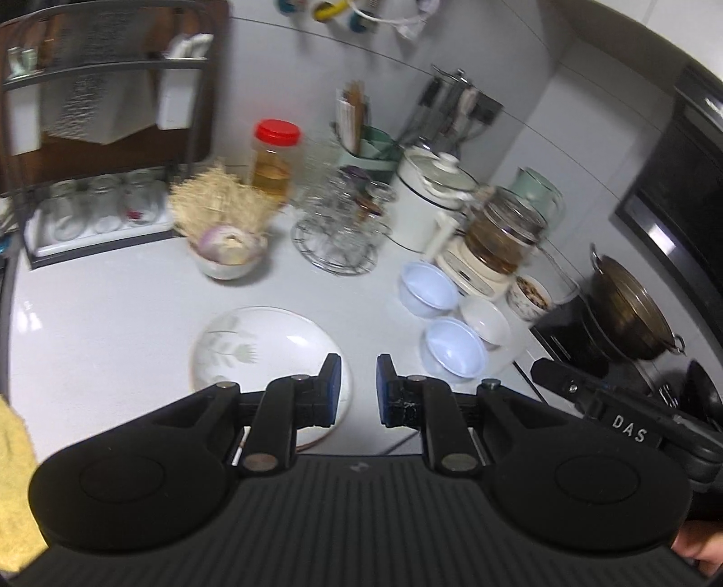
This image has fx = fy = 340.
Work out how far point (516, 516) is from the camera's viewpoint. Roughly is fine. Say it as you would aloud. Four centimetres.
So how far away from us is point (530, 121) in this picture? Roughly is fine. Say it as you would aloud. One hundred nine centimetres.
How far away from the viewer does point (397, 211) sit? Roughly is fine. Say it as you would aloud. Seventy-two centimetres.
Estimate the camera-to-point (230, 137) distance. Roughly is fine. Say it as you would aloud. Fifty-nine centimetres.
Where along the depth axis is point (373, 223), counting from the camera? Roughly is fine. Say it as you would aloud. Fifty-eight centimetres.
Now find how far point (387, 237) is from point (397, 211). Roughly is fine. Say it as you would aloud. Seven centimetres.
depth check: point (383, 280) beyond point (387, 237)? No.
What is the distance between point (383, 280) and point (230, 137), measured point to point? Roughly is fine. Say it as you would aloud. Forty-two centimetres.
